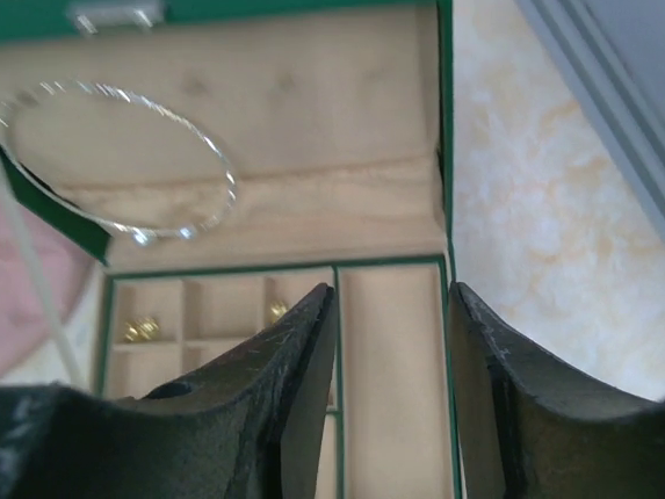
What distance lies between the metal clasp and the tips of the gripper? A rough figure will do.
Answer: 131 mm
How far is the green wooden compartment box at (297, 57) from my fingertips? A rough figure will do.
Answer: 113 mm
